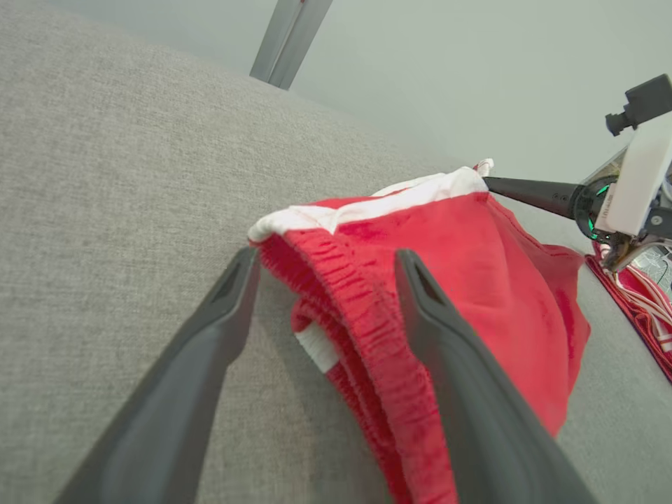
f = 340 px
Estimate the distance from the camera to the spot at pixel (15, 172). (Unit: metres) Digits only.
0.119
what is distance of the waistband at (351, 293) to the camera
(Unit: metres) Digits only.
0.122
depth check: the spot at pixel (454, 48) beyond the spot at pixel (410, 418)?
yes
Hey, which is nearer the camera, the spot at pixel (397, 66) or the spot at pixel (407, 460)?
spot at pixel (407, 460)
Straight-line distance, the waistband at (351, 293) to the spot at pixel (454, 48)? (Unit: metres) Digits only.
0.669
